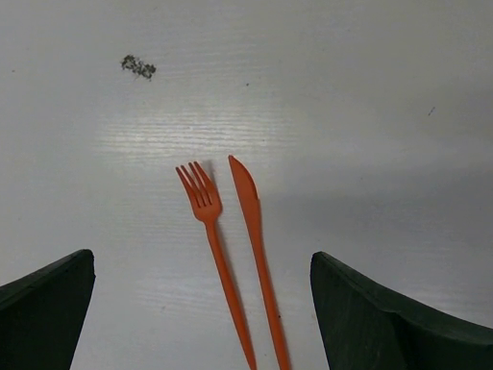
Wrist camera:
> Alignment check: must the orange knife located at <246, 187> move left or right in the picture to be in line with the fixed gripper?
left
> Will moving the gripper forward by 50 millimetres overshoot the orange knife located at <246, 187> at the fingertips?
nope
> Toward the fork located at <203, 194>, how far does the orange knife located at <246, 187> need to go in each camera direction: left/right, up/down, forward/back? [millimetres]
left by 32 millimetres, down by 4 millimetres, forward by 11 millimetres
